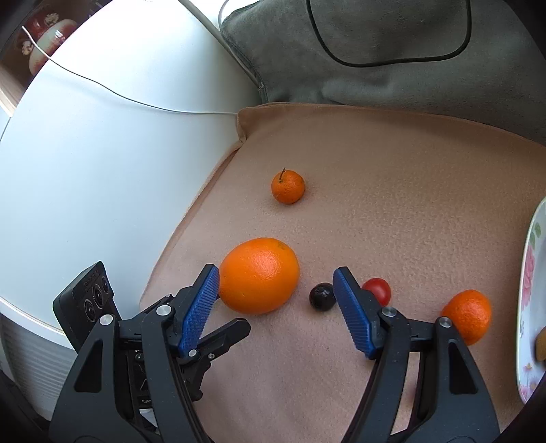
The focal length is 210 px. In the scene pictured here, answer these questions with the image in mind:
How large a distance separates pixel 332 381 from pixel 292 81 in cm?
37.2

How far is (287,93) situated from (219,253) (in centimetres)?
26.7

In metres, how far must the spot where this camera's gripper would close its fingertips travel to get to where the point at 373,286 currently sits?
0.070

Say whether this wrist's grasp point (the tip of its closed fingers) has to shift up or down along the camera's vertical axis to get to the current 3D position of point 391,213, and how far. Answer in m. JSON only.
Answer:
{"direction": "up", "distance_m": 0.038}

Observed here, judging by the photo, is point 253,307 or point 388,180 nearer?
point 253,307

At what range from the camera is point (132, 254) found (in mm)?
289

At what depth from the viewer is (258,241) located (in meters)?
0.176

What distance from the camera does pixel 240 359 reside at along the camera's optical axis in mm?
170

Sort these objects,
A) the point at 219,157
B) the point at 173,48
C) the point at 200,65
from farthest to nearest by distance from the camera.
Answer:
the point at 219,157 > the point at 200,65 > the point at 173,48

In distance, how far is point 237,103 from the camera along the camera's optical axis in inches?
13.20

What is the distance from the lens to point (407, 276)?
0.134m

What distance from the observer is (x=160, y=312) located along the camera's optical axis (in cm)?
6.8

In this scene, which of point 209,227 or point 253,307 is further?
point 209,227

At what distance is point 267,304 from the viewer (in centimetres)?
15.8

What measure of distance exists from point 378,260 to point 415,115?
0.172m

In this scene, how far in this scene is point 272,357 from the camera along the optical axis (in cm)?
15.7

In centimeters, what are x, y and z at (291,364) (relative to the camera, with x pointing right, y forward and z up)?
(1.4, 14.6, -12.7)

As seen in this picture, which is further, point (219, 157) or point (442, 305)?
point (219, 157)

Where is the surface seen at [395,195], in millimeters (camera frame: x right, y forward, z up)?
(111, 169, 18)

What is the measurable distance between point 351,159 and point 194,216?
0.253 m

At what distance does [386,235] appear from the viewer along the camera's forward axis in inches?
6.29

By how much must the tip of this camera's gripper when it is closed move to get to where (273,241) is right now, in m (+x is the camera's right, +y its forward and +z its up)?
(-0.002, 0.047, 0.014)

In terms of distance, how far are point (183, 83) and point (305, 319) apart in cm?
35.4

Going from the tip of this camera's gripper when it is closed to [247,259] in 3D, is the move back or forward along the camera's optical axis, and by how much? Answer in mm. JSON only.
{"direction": "forward", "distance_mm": 32}

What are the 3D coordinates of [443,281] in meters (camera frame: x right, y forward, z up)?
(0.127, 0.114, -0.050)

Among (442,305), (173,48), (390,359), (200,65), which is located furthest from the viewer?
(200,65)

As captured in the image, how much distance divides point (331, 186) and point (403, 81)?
0.474 feet
